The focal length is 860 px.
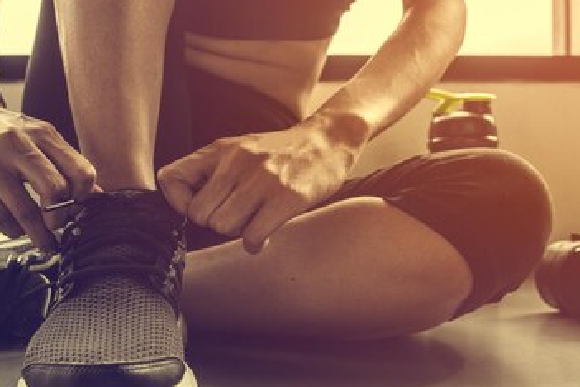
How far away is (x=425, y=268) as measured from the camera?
886 mm

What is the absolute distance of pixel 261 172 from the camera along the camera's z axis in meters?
0.68

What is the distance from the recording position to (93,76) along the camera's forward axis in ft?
2.42

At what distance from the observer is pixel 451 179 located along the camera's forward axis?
3.07 feet

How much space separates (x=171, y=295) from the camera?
0.74 m

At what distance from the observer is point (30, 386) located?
64cm

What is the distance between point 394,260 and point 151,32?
0.33m

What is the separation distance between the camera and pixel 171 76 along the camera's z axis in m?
0.86

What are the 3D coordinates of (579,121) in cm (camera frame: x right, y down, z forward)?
(63, -16, 187)

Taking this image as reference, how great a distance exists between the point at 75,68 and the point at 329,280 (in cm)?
34

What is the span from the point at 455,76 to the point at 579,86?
274 millimetres

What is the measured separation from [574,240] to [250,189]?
2.58ft

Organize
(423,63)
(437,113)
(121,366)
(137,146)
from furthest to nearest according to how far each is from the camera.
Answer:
(437,113) → (423,63) → (137,146) → (121,366)

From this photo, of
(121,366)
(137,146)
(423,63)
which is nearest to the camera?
(121,366)

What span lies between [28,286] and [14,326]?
67mm

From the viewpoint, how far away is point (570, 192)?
186 centimetres

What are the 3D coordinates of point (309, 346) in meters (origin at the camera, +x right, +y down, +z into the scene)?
(0.02, 0.17, 0.98)

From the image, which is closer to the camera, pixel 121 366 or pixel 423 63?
pixel 121 366

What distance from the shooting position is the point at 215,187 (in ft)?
2.18

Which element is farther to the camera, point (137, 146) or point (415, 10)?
point (415, 10)

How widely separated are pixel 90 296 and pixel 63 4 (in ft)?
0.89

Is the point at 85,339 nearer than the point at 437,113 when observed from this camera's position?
Yes

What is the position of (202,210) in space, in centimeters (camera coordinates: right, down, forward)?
(-7, 1, 66)
